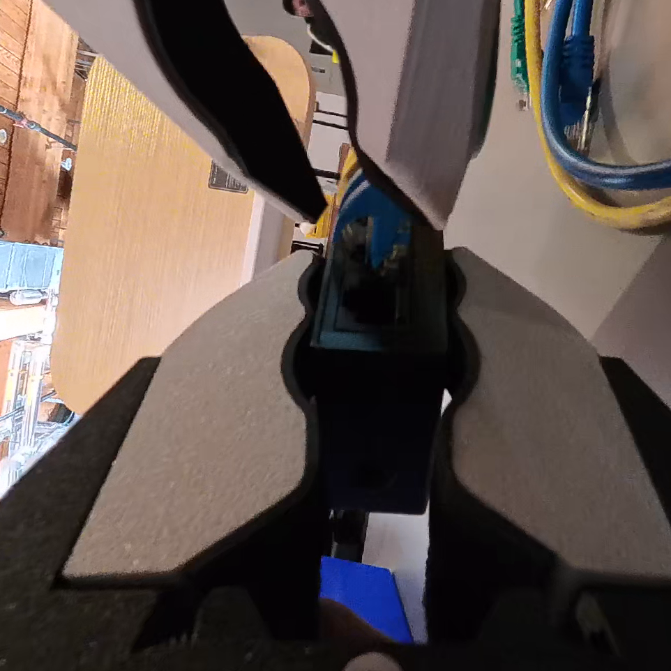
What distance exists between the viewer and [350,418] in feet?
0.349

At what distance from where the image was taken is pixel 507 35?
300 millimetres

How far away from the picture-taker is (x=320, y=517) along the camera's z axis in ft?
0.257

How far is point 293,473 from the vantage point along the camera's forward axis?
0.246ft

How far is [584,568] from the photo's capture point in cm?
6.2

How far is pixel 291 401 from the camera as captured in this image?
0.281 ft

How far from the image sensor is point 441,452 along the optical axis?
7.6 centimetres

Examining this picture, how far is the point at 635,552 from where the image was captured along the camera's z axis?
6.3 centimetres
